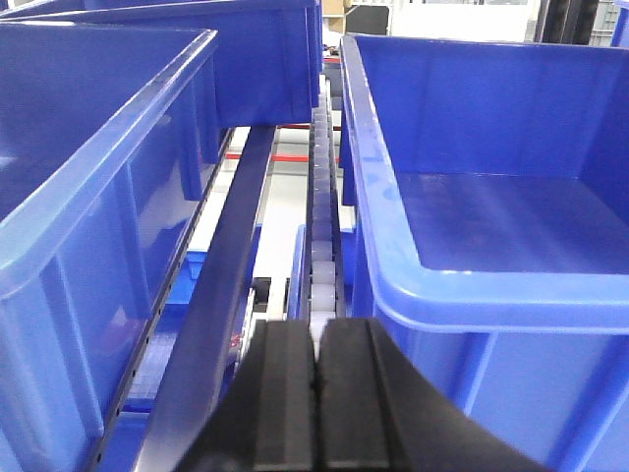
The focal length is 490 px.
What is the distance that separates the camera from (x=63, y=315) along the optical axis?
228 millimetres

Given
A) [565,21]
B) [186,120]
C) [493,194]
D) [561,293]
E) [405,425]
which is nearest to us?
[405,425]

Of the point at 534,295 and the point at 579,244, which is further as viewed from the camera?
the point at 579,244

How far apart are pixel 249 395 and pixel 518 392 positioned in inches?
6.21

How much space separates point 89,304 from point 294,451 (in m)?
0.220

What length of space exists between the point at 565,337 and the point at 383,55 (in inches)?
18.01

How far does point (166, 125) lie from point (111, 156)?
149 mm

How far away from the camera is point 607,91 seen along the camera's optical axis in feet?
1.909

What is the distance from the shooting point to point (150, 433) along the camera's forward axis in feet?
0.973

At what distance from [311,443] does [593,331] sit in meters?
0.136

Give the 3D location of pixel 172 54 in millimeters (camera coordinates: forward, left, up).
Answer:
(541, 156, 182)

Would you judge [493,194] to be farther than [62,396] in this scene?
Yes

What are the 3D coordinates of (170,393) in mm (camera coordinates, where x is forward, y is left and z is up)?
(320, 94, -114)

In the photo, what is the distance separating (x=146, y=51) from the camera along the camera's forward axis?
1.772 ft

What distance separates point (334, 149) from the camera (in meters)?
0.655

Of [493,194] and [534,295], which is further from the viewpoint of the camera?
[493,194]

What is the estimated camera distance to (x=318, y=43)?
2.223ft

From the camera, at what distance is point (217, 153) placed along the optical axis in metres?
0.595

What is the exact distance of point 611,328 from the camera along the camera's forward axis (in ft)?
0.544

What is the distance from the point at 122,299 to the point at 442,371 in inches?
8.28

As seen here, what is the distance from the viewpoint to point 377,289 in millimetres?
174

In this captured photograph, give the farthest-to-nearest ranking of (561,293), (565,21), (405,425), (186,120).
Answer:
1. (565,21)
2. (186,120)
3. (561,293)
4. (405,425)

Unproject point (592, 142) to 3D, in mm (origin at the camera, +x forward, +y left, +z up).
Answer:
(590, -334, 93)
